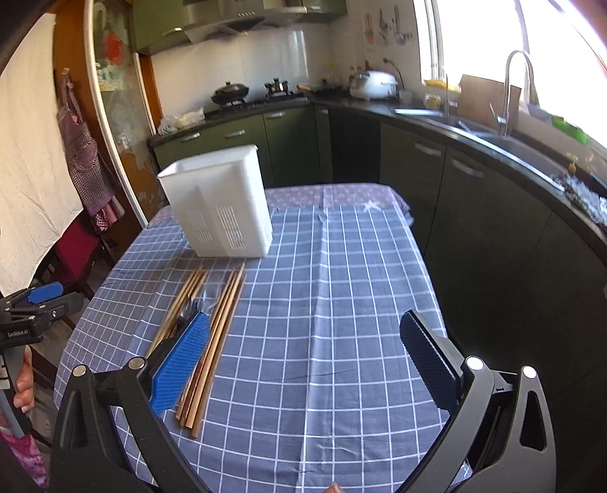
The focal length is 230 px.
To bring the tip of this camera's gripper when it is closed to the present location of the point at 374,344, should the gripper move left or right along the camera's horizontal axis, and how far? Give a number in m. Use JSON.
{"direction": "right", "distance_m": 0.078}

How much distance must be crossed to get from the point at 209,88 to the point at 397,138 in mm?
1781

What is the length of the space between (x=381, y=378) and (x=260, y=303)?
174mm

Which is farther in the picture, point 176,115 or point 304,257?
point 176,115

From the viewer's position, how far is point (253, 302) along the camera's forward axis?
29.7cm

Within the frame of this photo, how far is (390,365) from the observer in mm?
210

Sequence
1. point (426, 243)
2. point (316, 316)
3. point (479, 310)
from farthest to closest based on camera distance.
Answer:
1. point (426, 243)
2. point (479, 310)
3. point (316, 316)

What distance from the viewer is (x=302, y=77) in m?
1.797

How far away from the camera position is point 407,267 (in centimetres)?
30.7

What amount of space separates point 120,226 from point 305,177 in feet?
4.967

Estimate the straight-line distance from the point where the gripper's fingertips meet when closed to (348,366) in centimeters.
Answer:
13.1

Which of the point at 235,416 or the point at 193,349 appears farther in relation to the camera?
the point at 235,416

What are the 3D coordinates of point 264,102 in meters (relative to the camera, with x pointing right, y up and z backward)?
(-0.300, 1.196, -1.605)

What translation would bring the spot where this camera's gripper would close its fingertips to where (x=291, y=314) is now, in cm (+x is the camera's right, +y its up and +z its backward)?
(-1.3, -4.2, -14.7)

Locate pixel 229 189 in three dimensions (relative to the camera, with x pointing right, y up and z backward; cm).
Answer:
(-9.1, 7.6, -27.8)

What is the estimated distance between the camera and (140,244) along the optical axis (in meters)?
0.445

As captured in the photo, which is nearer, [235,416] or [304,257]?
[235,416]

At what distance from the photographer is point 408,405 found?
0.172 m

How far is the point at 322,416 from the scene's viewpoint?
18.0 cm

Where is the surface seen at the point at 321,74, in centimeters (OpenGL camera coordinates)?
(19.3, 171.7, -180.6)

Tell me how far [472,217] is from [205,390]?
0.780 metres

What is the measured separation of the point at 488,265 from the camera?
1.812 ft

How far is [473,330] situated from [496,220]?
16.86 inches

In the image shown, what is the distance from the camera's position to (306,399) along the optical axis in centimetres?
19.5

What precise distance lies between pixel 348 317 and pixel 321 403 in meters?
0.106

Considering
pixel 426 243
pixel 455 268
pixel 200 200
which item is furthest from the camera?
pixel 426 243

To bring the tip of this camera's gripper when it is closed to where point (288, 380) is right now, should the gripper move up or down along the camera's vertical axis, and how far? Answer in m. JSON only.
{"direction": "down", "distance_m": 0.097}
